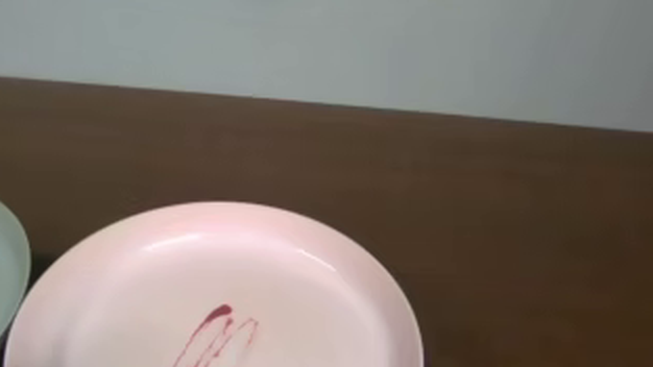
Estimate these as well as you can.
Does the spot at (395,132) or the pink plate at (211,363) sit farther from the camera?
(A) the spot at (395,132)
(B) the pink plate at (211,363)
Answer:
(A) the spot at (395,132)
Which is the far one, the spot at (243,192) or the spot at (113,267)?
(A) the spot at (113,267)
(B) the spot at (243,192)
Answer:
(B) the spot at (243,192)
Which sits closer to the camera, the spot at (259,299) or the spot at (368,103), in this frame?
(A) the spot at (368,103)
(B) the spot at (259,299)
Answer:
(B) the spot at (259,299)
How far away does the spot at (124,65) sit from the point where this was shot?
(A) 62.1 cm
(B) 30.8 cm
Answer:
(A) 62.1 cm
